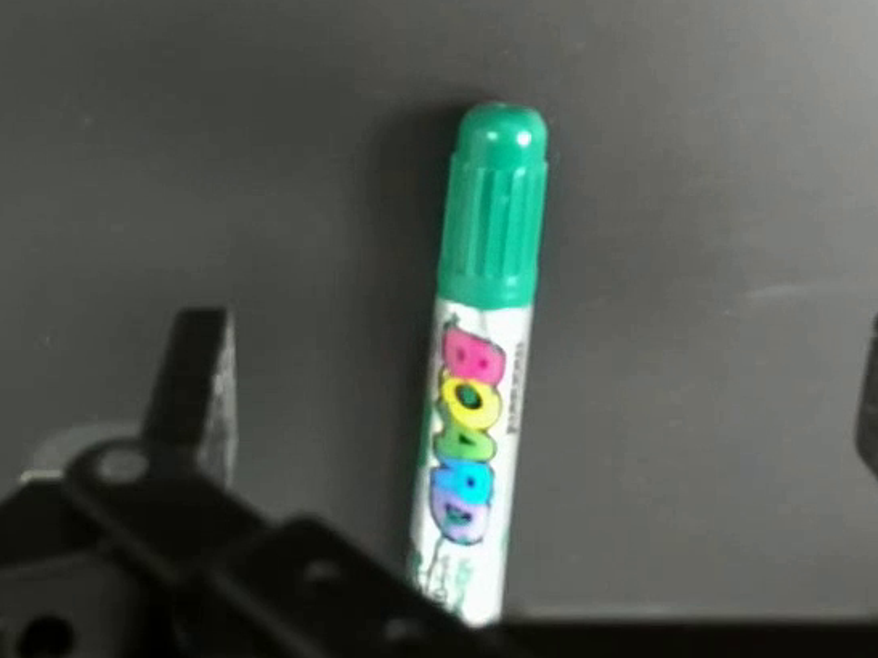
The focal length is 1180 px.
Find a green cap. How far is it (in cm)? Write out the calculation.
Pixel: (503, 138)
Opposite edges: (484, 306), (503, 105)
Size in the image = sqrt((503 - 484)**2 + (306 - 105)**2) = 202 px
Real size ~ 3.4 cm
Distance = focal length * real size / size in the image = 1180 * 3.4 / 202 = 19.9 cm
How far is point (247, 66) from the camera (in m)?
0.204
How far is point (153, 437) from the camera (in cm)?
12.3
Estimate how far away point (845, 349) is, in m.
0.224
